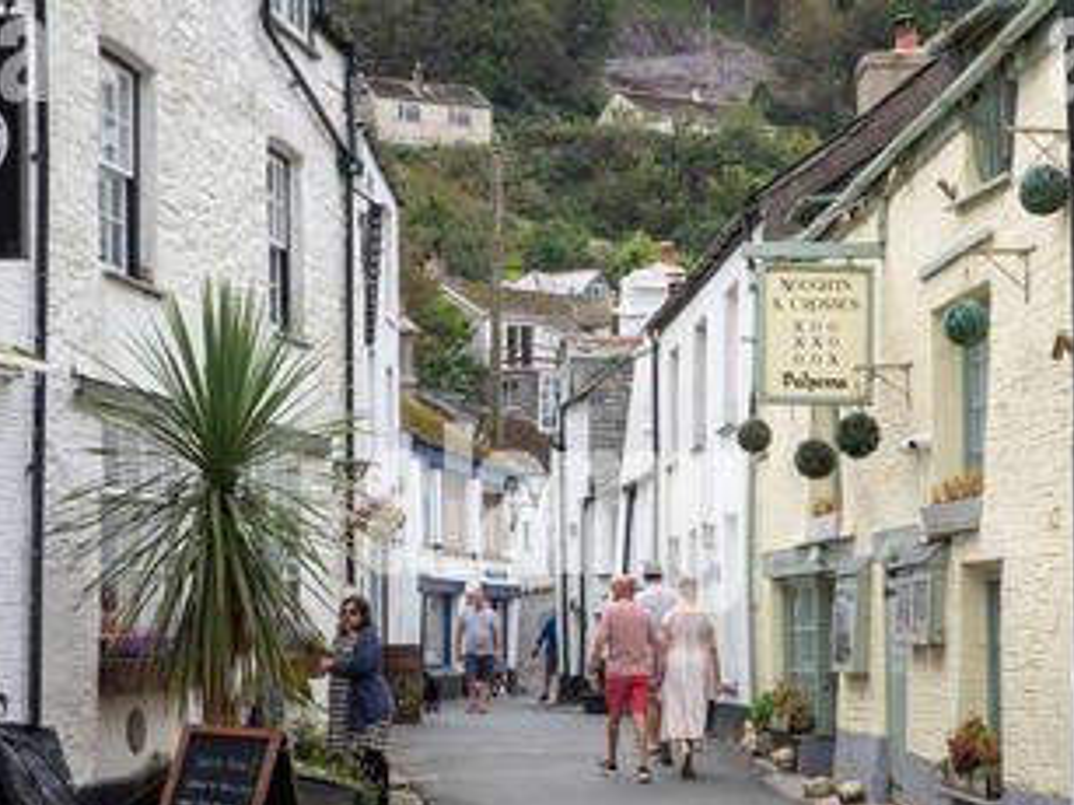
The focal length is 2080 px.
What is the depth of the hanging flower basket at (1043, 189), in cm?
1125.8
